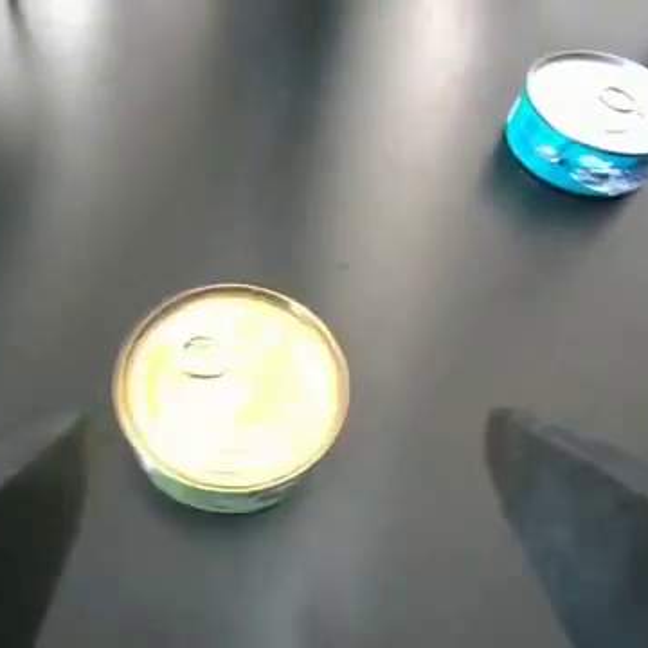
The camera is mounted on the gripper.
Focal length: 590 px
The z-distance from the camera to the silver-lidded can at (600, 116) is 30.7 centimeters.
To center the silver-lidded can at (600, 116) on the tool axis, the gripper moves 18.1 centimeters to the right and 5.8 centimeters up.
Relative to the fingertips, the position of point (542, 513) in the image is lower.
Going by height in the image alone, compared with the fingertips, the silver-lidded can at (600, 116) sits higher.
